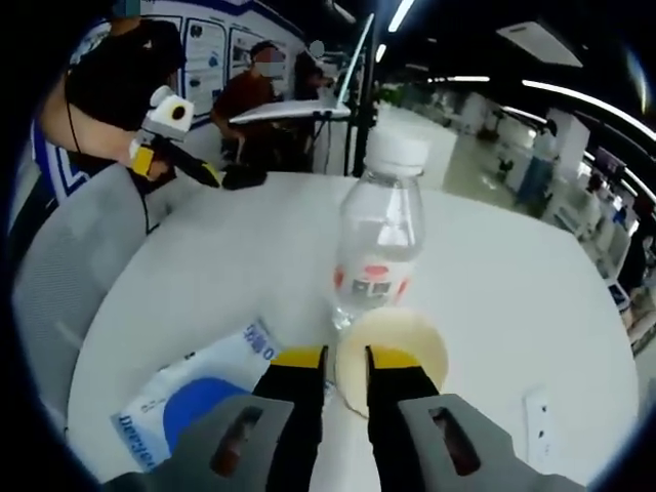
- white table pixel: (513, 278)
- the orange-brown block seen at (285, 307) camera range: Orange-brown block not found.
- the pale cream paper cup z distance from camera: 5.0in.
